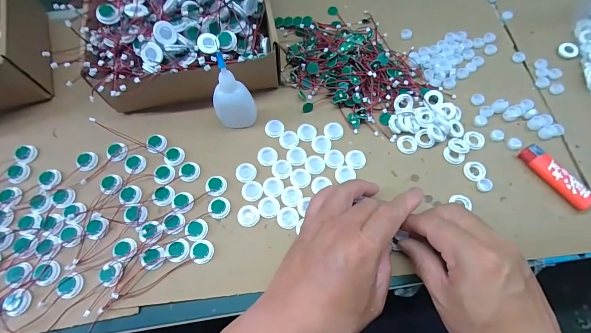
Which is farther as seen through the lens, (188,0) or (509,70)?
(509,70)

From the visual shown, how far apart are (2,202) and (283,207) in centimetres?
29.4

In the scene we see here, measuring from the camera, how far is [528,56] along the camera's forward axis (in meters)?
0.41

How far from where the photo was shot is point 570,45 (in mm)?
396

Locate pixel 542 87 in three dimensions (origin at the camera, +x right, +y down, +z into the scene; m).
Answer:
(0.312, -0.100, 0.376)

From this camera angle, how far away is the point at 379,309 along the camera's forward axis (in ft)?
0.82

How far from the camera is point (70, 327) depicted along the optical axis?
275mm

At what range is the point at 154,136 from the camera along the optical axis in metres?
0.34

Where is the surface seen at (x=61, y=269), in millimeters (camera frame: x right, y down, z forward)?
(-231, 102, 293)

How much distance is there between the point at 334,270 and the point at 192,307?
14.9cm

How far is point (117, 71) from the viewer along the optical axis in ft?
0.99

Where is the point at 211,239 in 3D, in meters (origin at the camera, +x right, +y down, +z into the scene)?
(-0.087, 0.075, 0.307)

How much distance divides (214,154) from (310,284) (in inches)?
7.38

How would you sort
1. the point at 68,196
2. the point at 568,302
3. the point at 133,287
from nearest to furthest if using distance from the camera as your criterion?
the point at 133,287, the point at 68,196, the point at 568,302

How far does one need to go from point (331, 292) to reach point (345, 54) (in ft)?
0.93

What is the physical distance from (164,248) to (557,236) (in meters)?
0.40

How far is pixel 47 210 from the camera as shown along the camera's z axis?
0.31 metres

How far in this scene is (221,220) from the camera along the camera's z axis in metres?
0.32

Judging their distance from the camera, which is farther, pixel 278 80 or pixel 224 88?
pixel 278 80

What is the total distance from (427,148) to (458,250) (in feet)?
0.49

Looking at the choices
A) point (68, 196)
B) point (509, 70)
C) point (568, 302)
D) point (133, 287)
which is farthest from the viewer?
point (568, 302)

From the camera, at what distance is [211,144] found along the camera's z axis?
1.165ft
